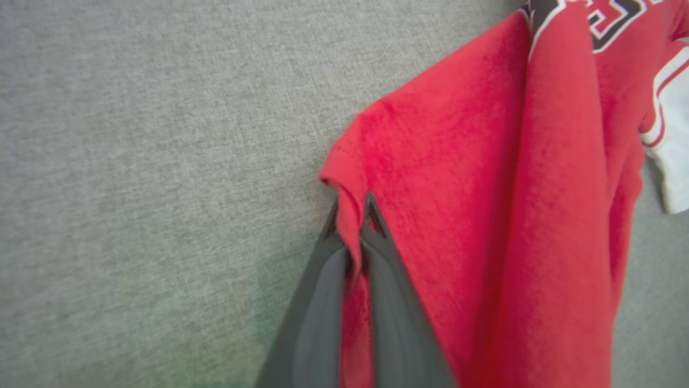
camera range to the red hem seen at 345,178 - 8.3 cm
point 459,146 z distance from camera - 11.2 cm
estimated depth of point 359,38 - 12.0 cm
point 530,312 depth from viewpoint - 8.2 cm
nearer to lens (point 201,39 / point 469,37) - point 201,39
